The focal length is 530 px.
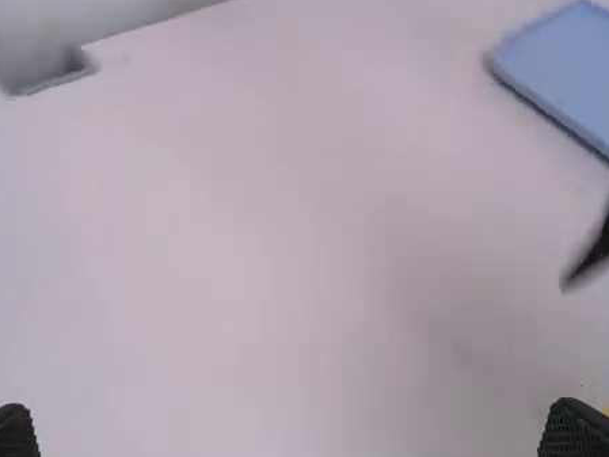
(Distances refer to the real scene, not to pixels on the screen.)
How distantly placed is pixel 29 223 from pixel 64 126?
0.081m

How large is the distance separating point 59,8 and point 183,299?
248 millimetres

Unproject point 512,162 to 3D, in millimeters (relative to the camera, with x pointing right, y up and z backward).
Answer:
(174, 56, -451)

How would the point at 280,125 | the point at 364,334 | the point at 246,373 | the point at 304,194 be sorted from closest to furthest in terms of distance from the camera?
the point at 246,373, the point at 364,334, the point at 304,194, the point at 280,125

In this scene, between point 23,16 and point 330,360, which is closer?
point 330,360

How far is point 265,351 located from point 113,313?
8.4cm

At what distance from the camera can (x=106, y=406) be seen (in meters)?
0.251

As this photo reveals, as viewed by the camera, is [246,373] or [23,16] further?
[23,16]

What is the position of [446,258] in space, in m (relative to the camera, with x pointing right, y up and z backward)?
(0.098, -0.021, -0.367)

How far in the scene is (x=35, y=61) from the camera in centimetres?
39.7

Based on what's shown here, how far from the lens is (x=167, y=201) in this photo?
33.3 centimetres

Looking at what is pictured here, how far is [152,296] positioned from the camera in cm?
29.2

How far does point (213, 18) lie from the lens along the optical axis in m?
0.466

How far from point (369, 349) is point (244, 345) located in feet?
0.241

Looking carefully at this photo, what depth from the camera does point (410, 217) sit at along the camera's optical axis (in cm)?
38.0

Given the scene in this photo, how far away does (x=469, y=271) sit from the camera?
36.5 cm

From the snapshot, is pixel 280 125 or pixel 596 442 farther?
pixel 280 125

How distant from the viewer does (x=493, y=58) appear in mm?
528

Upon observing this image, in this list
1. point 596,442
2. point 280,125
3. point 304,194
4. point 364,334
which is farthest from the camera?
point 280,125

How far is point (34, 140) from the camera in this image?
1.102ft

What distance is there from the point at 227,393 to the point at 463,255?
194mm

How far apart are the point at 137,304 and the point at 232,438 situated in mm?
88

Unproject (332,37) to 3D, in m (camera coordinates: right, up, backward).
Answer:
(0.026, 0.177, -0.494)
